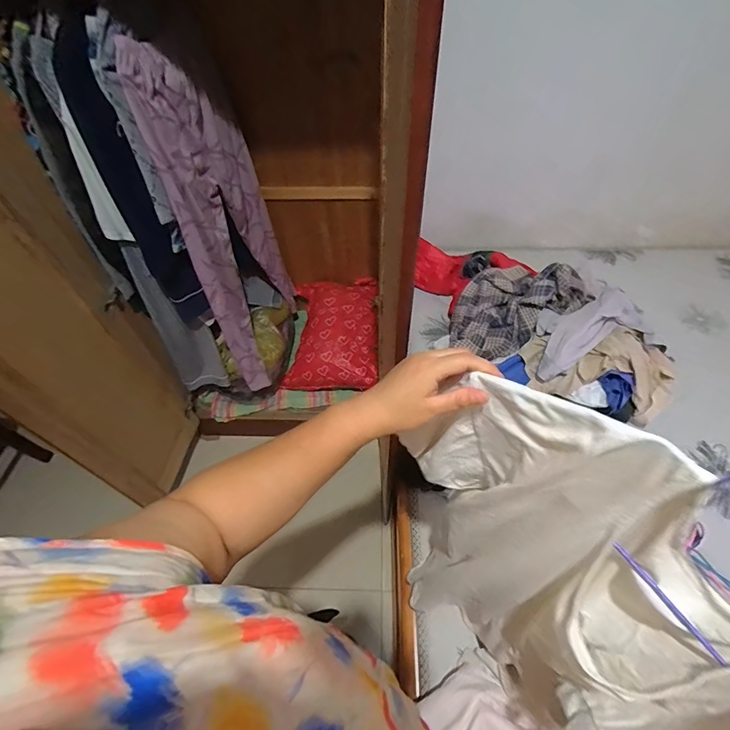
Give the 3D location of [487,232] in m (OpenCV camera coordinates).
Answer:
(0.439, -0.473, 1.425)

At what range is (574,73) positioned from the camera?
3.666 feet

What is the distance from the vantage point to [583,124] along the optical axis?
121.2 cm

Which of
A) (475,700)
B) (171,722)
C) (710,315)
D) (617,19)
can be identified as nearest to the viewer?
(171,722)

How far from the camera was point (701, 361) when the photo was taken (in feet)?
4.084

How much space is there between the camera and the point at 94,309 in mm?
1025

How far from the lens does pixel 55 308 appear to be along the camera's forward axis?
93.1cm

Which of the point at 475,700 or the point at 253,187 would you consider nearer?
the point at 475,700

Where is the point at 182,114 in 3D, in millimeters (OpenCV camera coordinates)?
(-387, -531, 848)

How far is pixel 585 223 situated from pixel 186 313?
1.382 metres

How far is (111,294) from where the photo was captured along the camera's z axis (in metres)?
1.029

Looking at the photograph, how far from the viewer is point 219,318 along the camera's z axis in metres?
1.180

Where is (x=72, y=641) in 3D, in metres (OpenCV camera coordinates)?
(-0.149, 0.141, 0.204)

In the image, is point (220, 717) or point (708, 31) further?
point (708, 31)

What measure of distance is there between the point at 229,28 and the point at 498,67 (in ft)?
2.248

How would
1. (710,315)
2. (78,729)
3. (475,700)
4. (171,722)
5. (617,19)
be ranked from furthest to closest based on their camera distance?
(710,315), (617,19), (475,700), (171,722), (78,729)

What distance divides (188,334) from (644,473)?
1.250 metres

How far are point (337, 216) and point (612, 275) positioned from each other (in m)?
0.993

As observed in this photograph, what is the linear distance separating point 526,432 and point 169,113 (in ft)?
2.993

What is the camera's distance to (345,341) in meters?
1.479

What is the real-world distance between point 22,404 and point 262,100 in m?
0.947

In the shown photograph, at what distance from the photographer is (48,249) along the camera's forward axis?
820mm

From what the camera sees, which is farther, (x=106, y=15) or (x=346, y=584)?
(x=346, y=584)
